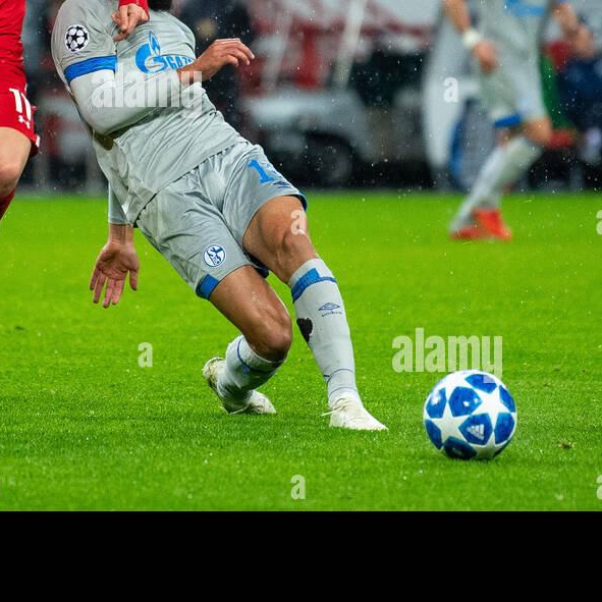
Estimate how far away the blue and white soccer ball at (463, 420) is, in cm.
446.1
